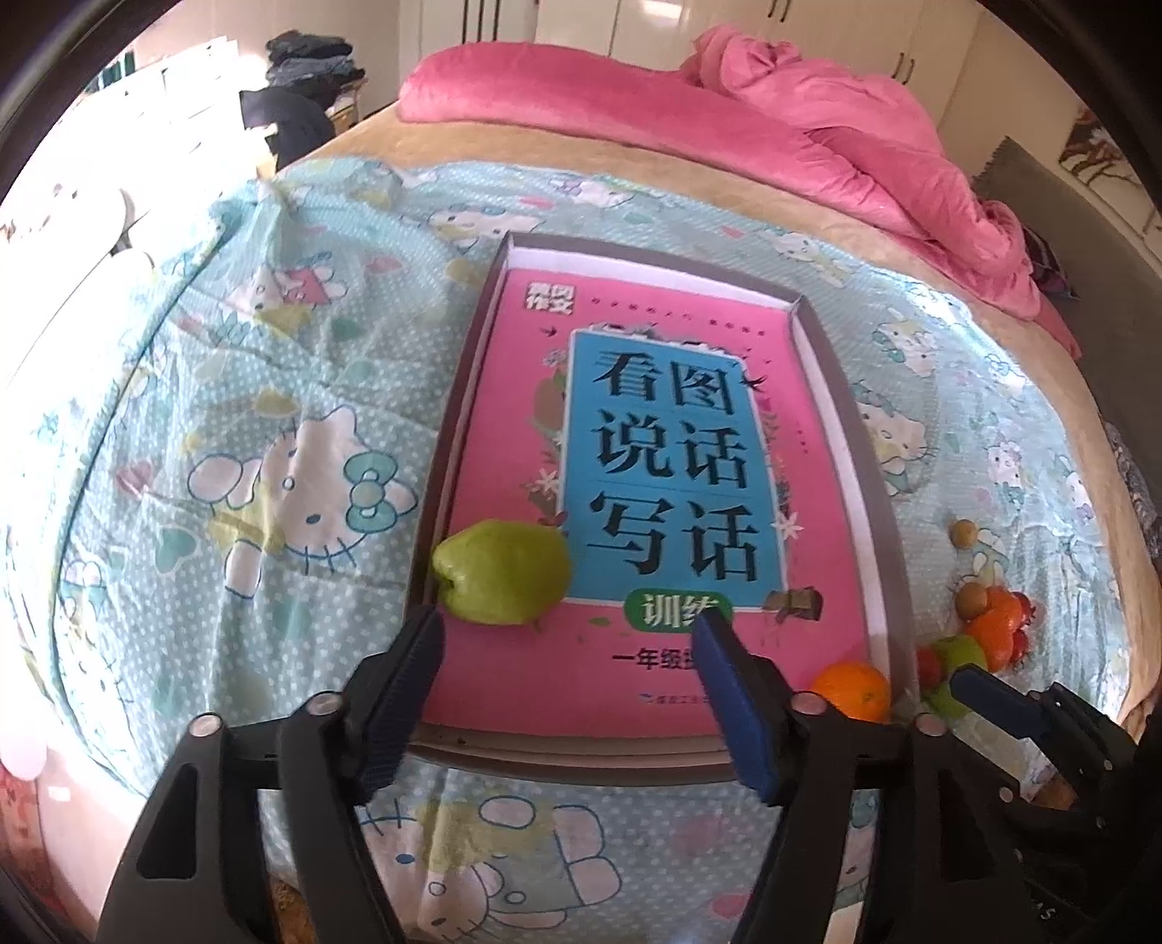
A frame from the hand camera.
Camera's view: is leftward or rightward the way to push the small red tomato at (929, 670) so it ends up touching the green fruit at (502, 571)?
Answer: Leftward.
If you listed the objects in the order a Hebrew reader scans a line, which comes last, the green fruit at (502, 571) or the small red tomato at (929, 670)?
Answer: The green fruit.
